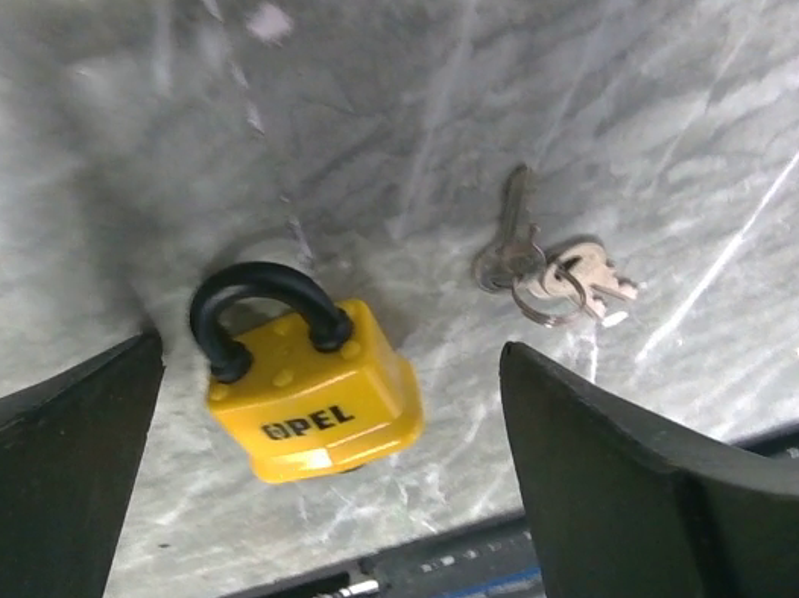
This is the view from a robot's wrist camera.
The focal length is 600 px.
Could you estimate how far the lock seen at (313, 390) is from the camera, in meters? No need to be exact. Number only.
0.14
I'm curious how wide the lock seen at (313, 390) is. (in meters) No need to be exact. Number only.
0.04
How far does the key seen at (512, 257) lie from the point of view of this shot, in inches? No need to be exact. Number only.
6
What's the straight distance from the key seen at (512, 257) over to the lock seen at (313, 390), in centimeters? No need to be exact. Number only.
6
